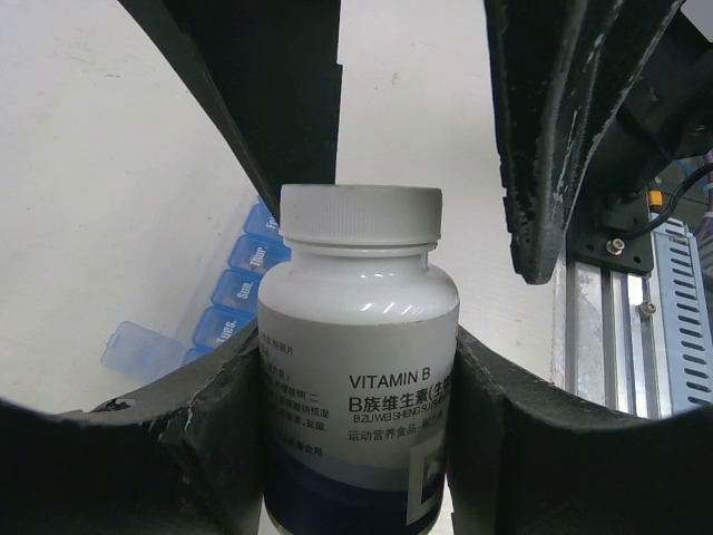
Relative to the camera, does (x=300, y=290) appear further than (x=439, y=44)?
No

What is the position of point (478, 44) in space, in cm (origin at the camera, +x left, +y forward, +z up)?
(-13.2, 47.1, 24.7)

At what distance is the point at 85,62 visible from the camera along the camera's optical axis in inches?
15.53

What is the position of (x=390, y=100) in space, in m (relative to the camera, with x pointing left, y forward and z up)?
(-0.032, 0.415, 0.163)

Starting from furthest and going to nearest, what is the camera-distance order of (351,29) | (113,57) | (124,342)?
(351,29) → (113,57) → (124,342)

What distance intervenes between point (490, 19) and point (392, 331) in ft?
0.186

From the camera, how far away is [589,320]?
0.333 meters

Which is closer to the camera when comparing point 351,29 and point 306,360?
point 306,360

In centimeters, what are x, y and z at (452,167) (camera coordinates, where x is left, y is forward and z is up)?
(-8.4, 38.4, 9.2)

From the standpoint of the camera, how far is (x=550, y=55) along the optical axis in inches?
2.45

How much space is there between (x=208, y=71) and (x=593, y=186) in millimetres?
367

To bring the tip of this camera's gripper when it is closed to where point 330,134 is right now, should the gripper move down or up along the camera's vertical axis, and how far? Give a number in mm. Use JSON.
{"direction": "up", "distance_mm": 59}

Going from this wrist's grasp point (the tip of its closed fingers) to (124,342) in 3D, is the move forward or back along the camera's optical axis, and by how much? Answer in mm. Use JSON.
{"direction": "forward", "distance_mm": 107}

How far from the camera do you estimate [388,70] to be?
0.434 m

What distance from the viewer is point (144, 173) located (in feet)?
1.135

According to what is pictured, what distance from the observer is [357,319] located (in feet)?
0.288

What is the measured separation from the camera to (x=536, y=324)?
1.062 feet

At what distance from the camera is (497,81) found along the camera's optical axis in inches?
2.70

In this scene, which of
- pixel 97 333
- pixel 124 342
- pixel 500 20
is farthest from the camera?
pixel 97 333

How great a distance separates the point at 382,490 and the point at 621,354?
0.297 meters

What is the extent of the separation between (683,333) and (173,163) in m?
0.427

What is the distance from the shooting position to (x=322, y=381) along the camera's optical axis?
9.1 centimetres

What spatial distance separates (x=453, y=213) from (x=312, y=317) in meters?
0.292

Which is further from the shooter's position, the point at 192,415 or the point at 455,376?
the point at 455,376

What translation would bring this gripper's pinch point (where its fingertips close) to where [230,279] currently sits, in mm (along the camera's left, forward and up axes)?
(84, 140, 13)

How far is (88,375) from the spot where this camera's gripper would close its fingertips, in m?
0.215

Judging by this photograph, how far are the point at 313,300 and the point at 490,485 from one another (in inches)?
1.92
